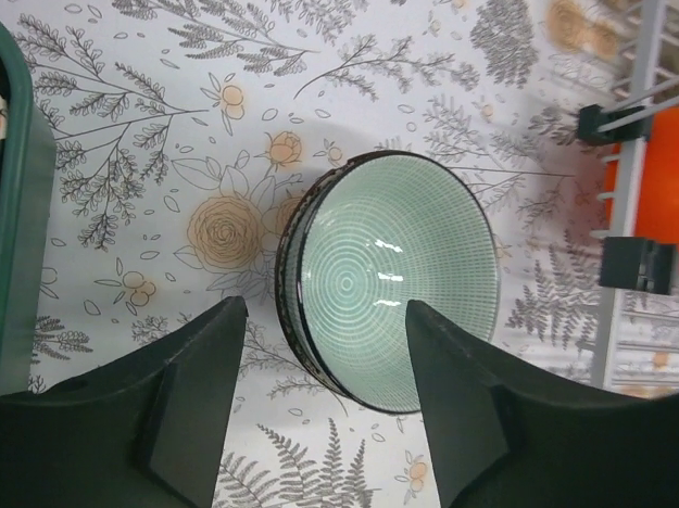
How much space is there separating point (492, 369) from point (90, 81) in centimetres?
21.1

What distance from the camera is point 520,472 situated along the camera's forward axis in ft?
0.213

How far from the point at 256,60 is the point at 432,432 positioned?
200mm

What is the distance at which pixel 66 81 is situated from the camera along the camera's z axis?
0.192m

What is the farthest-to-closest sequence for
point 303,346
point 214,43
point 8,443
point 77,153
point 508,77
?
point 508,77
point 214,43
point 77,153
point 303,346
point 8,443

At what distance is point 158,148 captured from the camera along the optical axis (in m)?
0.208

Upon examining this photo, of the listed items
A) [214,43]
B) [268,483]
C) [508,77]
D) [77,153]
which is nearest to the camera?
[77,153]

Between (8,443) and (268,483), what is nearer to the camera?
(8,443)

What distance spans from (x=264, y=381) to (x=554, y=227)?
0.771 ft

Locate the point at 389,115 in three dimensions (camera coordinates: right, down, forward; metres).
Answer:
(0.030, -0.084, 0.258)

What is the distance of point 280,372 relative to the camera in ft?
0.782

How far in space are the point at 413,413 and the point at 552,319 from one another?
19.3cm

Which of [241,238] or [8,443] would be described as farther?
[241,238]

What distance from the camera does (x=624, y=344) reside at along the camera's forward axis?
35.5cm

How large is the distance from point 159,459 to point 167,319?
0.479ft

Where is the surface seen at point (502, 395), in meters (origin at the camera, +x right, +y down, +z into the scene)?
(0.027, 0.024, 0.071)

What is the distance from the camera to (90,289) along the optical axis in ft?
0.652

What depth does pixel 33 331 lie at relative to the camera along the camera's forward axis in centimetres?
18.3

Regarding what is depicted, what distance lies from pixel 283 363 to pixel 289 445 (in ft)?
0.161

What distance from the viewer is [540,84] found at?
1.002 ft

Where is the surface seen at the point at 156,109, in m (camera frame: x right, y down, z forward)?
(-0.090, -0.071, 0.207)

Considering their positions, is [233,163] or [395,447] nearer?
[233,163]

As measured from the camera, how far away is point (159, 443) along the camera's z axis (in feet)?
0.253
